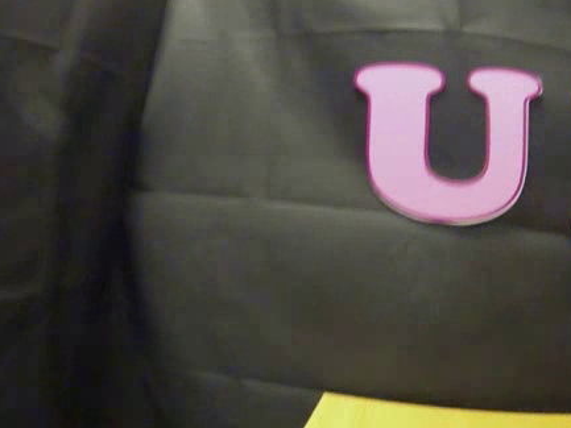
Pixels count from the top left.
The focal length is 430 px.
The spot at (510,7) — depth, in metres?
Roughly 0.604 metres.
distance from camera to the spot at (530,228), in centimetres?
I'd say 59.1 centimetres.
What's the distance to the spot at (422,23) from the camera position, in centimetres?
Maybe 66.5 centimetres.
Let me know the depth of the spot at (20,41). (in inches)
That's 16.6 inches.
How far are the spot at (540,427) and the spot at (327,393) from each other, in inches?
It comes to 14.6 inches.
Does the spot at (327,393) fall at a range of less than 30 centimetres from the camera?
No.
